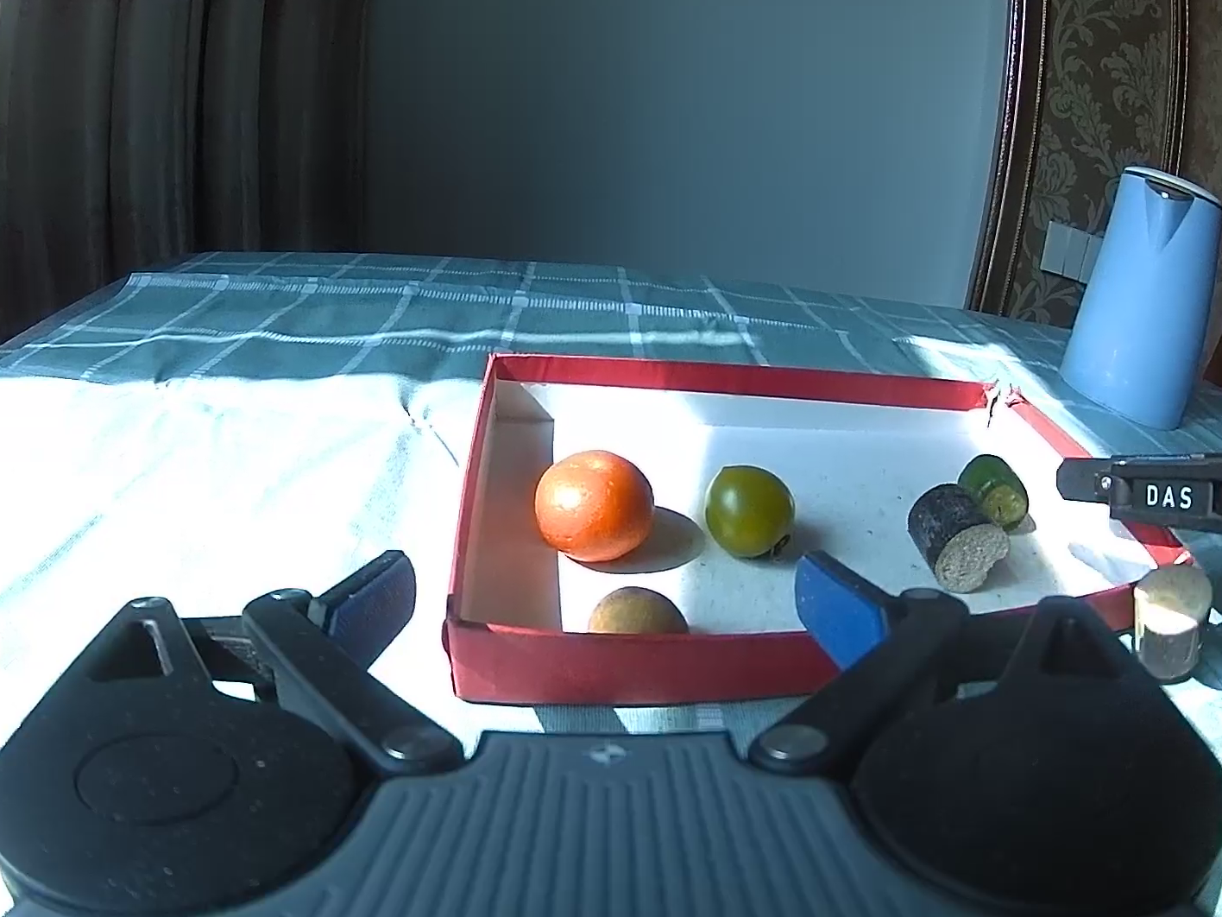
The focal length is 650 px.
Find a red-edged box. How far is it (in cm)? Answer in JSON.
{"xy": [856, 444], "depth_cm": 33.6}
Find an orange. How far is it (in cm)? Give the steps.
Location: (592, 502)
Edges: (536, 519), (653, 493)
Span in the image = sqrt((653 - 536)^2 + (519 - 493)^2) = 120 px
Real span ≈ 4.2 cm
Depth = focal length * real span / span in the image = 650 * 4.2 / 120 = 22.8 cm
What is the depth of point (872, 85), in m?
0.974
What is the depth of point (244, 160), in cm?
85.0
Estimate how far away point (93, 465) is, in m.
0.232
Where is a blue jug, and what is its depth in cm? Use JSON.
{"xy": [1134, 350], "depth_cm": 43.7}
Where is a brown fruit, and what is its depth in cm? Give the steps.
Location: (631, 608)
Edges: (593, 610), (677, 610)
Span in the image = 677 - 593 = 84 px
Real span ≈ 2.5 cm
Depth = focal length * real span / span in the image = 650 * 2.5 / 84 = 19.3 cm
